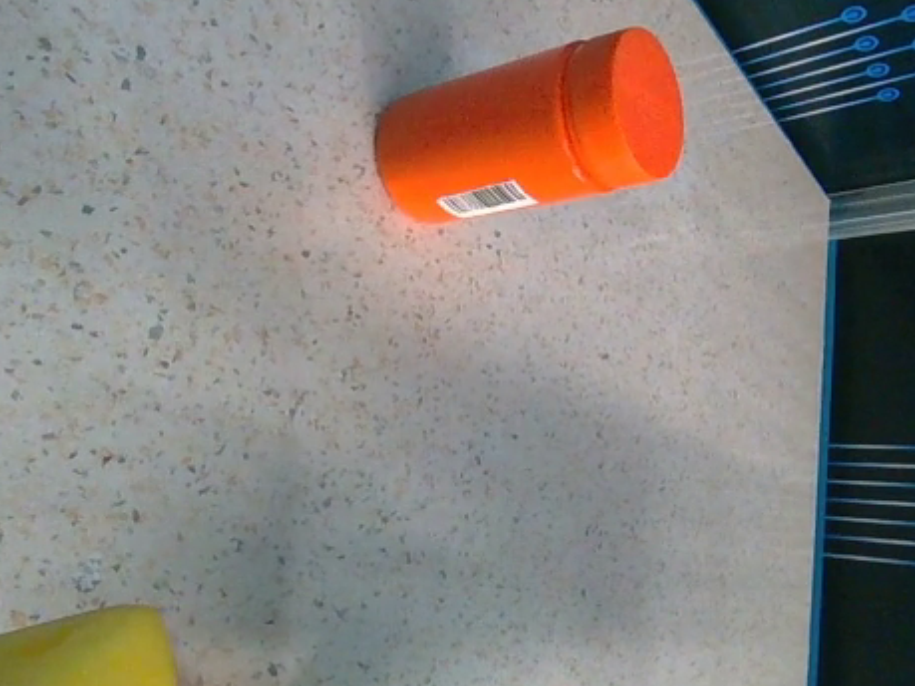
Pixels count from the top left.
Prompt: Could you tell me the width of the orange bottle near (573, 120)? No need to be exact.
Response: In reality, the orange bottle near (573, 120) is 5 cm wide.

